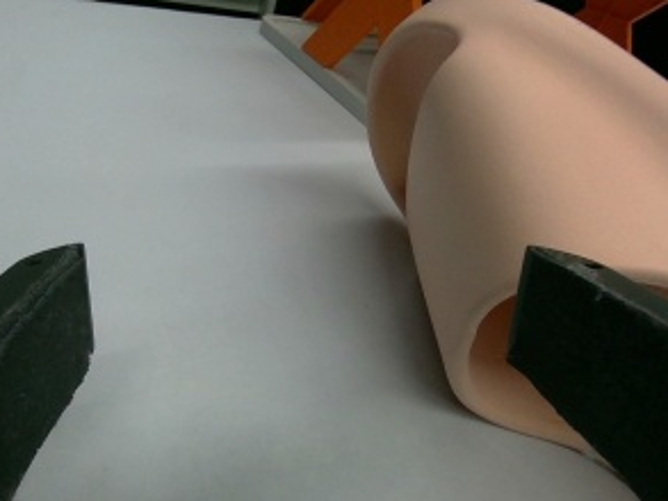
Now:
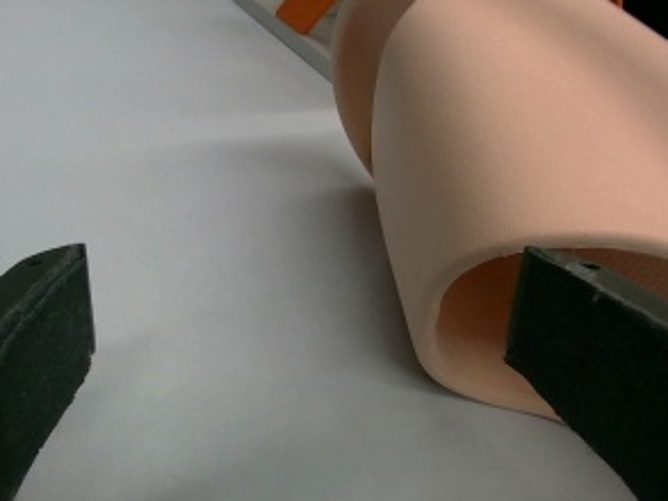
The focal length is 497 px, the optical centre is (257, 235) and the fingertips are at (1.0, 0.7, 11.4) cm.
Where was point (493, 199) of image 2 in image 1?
[533, 234]
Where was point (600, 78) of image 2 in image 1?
[631, 126]
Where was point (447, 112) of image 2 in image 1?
[487, 151]
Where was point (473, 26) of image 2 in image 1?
[512, 75]
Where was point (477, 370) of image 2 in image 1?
[504, 395]
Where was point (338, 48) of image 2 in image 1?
[375, 88]
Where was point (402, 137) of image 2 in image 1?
[440, 172]
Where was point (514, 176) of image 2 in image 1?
[552, 213]
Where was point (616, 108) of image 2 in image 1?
[647, 154]
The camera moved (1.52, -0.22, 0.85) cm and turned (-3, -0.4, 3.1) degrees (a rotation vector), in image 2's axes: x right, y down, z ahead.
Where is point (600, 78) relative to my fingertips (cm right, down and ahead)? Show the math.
Match in image 1: (631, 126)
Lens distortion: small
With the camera's turn undone = (631, 126) rotated by (3, 0.4, -3.1) degrees = (635, 77)
Disparity in x = 635 - 600 = 35 px
Pixels from centre = 635 - 257 = 378 px
Depth = (focal length * move right - pixels from centre * move ahead) / disparity = (497 * 1.52 - 378 * 0.85) / 35 = (755.44 - 321.3) / 35 = 434.14 / 35 = 12.4 cm
Right of the camera ≈ 8.7 cm
Down from the camera ≈ -4.0 cm
From the fingertips = (right, down, depth) - fingertips = (8.7, -4.0, 12.4) - (1.0, 0.7, 11.4) = (7.7, -4.7, 1.0) cm
Is that point where the fingertips would close? no
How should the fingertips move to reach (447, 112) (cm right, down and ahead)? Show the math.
Match in image 1: (487, 151)
Lens distortion: small
With the camera's turn undone = (487, 151) rotated by (3, 0.4, -3.1) degrees = (488, 111)
Disparity in x = 488 - 447 = 41 px
Pixels from centre = 488 - 257 = 231 px
Depth = (focal length * move right - pixels from centre * move ahead) / disparity = (497 * 1.52 - 231 * 0.85) / 41 = (755.44 - 196.35) / 41 = 559.09 / 41 = 13.6 cm
Right of the camera = (x - centre x) * depth / focal length = (447 - 257) * 13.6 / 497 = 5.2 cm
Down from the camera = (y - centre y) * depth / focal length = (112 - 235) * 13.6 / 497 = -3.4 cm
From the fingertips = (right, down, depth) - fingertips = (5.2, -3.4, 13.6) - (1.0, 0.7, 11.4) = (4.2, -4.1, 2.2) cm
Is that point where the fingertips would close? no
